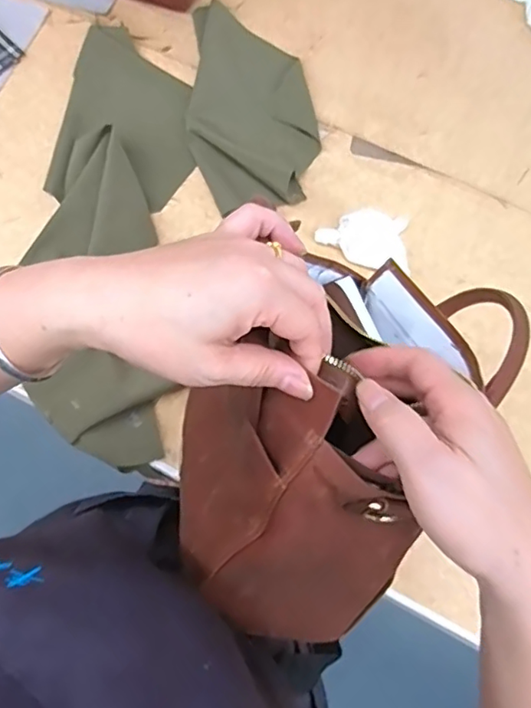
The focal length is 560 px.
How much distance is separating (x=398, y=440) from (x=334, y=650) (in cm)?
30.9

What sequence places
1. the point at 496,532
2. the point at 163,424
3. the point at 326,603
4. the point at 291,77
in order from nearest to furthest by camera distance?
the point at 496,532 → the point at 326,603 → the point at 163,424 → the point at 291,77

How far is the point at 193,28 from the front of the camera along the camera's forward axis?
2.291ft

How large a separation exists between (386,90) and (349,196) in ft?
0.523

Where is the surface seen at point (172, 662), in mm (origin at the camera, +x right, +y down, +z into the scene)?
(-36, 120, 228)

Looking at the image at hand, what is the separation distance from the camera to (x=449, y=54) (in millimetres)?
696

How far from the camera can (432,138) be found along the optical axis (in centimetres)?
67.4

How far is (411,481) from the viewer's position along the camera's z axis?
0.241m

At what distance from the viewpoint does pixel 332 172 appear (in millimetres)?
661

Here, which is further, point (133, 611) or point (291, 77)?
point (291, 77)

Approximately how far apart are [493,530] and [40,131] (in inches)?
25.73

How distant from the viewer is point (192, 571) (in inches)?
14.20

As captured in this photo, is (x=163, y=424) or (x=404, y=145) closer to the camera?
(x=163, y=424)

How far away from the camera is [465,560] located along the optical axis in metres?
0.237

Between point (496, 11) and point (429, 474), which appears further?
point (496, 11)

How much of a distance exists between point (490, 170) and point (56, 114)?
52.9cm

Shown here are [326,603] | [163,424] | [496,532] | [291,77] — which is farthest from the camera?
[291,77]

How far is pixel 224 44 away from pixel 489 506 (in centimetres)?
64.8

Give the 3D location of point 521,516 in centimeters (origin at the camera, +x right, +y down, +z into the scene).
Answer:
(10.2, 6.4, 23.2)

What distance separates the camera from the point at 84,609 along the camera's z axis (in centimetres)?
23.4

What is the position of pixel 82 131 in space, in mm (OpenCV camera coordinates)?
(-218, -265, 649)

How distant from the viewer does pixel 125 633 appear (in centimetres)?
22.8

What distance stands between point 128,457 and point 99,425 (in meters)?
0.044
